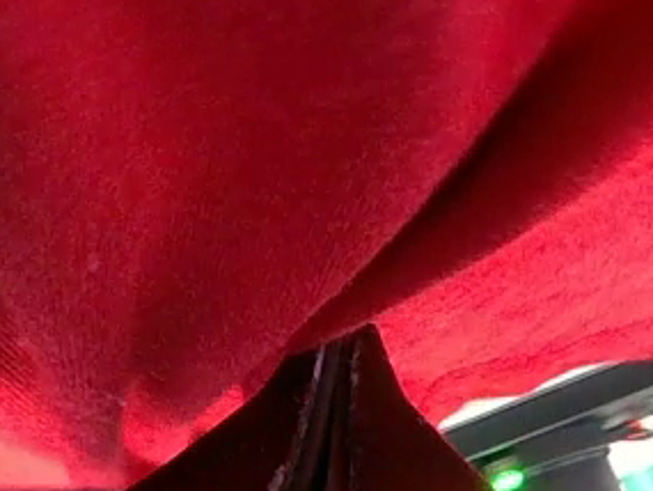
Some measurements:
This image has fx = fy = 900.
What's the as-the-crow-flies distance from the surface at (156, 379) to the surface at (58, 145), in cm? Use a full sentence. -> The actual distance between the surface at (156, 379) and the surface at (58, 145) is close to 4.1 cm.
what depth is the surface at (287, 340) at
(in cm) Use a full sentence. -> The distance from the camera to the surface at (287, 340) is 13.7 cm.
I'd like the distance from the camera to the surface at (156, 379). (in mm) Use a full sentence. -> The estimated depth of the surface at (156, 379) from the camera is 139 mm.
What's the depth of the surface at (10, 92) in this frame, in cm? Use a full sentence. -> From where the picture was taken, the surface at (10, 92) is about 11.1 cm away.
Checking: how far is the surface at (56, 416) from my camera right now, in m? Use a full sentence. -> Relative to the camera, the surface at (56, 416) sits at a depth of 0.142 m.
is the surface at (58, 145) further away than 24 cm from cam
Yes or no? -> No.
